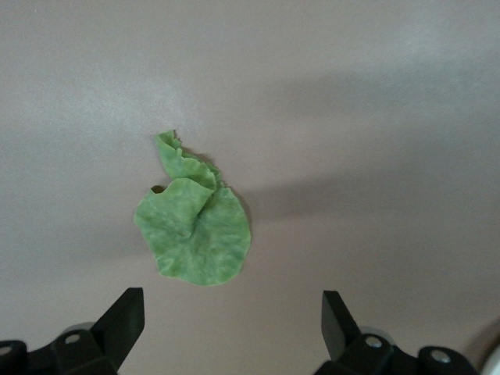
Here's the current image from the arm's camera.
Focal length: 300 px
pre-approach TCP alignment for the lettuce seen at (194, 228): 44mm to the left and 17mm up
the lettuce seen at (194, 228) distance along gripper axis: 117mm
